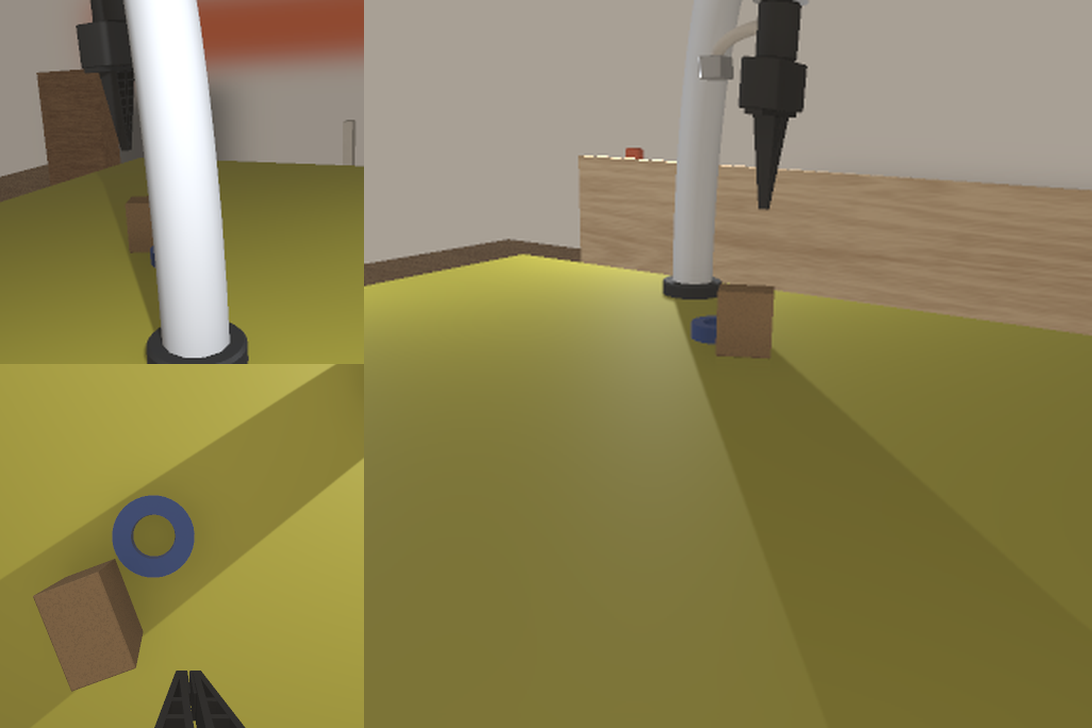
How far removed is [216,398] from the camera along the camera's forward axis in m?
0.28

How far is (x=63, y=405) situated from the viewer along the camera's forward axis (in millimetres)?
280

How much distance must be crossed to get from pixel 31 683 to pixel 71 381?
0.23 m

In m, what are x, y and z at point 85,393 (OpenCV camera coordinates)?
(-0.072, -0.114, 0.280)

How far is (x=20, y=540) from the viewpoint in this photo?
286mm

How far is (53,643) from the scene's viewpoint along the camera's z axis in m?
0.22

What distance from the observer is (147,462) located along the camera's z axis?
0.28 meters

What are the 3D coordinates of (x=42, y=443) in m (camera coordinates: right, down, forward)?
(-0.106, -0.078, 0.281)

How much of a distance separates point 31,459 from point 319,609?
250 millimetres

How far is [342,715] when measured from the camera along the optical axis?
12.06 inches

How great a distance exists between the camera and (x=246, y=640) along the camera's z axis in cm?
29.9

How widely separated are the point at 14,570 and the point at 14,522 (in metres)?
0.04

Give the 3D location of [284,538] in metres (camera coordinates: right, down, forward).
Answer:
(0.079, -0.006, 0.294)

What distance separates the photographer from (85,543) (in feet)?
0.94

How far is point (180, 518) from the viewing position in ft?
0.89
